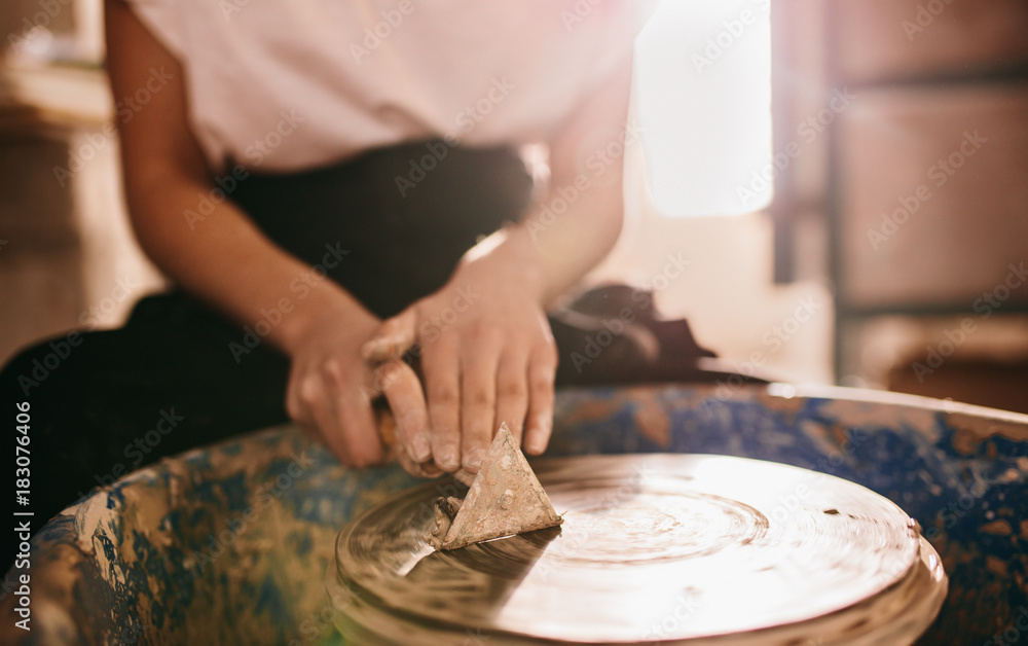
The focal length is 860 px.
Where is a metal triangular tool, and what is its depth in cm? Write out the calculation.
Location: (494, 501)
Opposite edges: (433, 546), (533, 471)
Apparent size = sqrt((533 - 433)^2 + (546 - 471)^2) = 125 px
Real size ≈ 6.5 cm
Depth = focal length * real size / apparent size = 860 * 6.5 / 125 = 44.7 cm
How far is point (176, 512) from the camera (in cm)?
53.6
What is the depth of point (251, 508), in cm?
59.2
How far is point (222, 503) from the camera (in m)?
0.573
